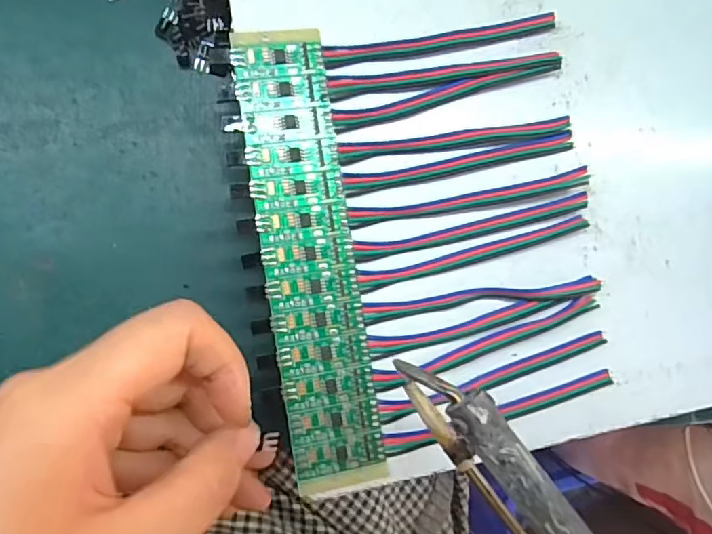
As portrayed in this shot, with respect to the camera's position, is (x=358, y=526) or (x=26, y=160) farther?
(x=358, y=526)

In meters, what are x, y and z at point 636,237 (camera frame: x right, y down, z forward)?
(0.115, -0.012, 0.224)

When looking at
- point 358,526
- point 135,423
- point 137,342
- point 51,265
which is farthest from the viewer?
point 358,526

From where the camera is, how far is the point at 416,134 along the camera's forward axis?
208 mm

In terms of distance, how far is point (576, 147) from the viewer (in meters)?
0.221

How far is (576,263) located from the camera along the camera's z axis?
0.219 m

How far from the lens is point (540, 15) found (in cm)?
21.8

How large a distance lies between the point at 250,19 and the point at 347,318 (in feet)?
0.375

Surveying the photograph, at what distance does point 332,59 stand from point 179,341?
0.119 metres

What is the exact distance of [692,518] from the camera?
611mm

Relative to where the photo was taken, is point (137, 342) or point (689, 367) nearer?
point (137, 342)

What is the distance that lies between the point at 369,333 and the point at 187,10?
15.1 cm

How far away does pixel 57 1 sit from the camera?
0.712 ft

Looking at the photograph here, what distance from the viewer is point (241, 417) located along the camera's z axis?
0.161 m

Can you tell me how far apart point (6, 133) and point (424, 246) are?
0.167 metres

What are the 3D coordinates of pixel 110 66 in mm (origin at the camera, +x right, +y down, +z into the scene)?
(-100, -82, 221)

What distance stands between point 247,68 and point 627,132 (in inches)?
6.12

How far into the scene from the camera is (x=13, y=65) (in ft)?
0.698

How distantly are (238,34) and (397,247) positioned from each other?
3.80 inches

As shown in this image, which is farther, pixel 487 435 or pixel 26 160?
pixel 26 160

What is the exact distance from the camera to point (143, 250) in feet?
0.717

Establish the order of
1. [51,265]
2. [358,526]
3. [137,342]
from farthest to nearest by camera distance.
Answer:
[358,526], [51,265], [137,342]

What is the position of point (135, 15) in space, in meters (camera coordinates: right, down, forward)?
(-0.090, -0.103, 0.222)
